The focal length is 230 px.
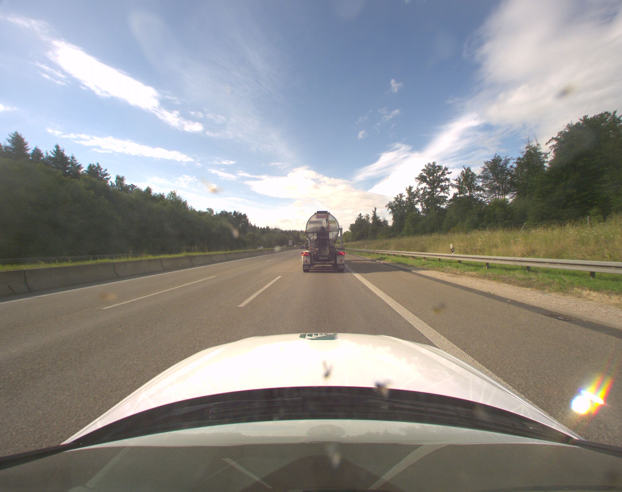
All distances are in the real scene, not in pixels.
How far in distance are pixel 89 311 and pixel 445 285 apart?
1054 cm

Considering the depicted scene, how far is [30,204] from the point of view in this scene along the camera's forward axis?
2561 cm

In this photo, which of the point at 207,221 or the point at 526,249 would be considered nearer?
the point at 526,249

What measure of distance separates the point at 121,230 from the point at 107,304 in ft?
141

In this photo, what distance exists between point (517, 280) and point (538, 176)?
134 feet

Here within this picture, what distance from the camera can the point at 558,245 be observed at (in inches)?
425

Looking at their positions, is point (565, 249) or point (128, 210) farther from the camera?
point (128, 210)

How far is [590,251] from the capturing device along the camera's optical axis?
9.27 m

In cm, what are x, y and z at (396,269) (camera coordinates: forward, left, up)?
(1391, -487, -147)

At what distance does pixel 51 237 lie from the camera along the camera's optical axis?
28.1 m

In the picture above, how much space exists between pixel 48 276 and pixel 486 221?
59.6 m

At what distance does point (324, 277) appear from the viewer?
1111cm

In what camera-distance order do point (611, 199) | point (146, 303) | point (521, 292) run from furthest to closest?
point (611, 199) > point (521, 292) > point (146, 303)

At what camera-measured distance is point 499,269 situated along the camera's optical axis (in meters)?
10.2

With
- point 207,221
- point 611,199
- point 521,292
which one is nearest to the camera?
point 521,292

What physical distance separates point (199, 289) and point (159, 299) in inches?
68.9

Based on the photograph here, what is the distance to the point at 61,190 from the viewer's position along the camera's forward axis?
2909 cm

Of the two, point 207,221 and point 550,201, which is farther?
point 207,221

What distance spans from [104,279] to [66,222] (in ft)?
89.2

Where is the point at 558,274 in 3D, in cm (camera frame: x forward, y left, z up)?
(731, -764, -94)

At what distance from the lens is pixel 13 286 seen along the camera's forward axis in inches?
311

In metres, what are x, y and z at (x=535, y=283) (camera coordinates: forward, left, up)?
(7.67, -7.24, -1.25)

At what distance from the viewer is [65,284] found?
9.41 metres
